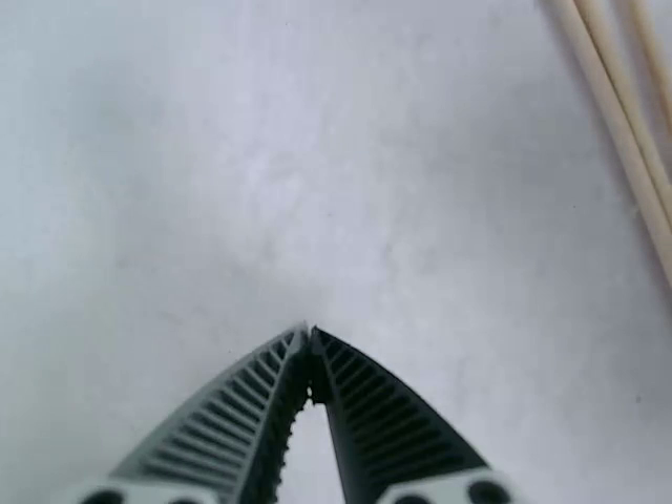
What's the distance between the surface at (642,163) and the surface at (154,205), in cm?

Roughly 16.8 centimeters in a straight line.

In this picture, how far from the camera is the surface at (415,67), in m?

Its depth is about 0.169 meters.

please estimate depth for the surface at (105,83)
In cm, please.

18.6 centimeters or so.

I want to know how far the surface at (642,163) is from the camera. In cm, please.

15.3 centimeters or so.

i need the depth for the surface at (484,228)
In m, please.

Roughly 0.159 meters.

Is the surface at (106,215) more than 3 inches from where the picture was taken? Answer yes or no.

yes

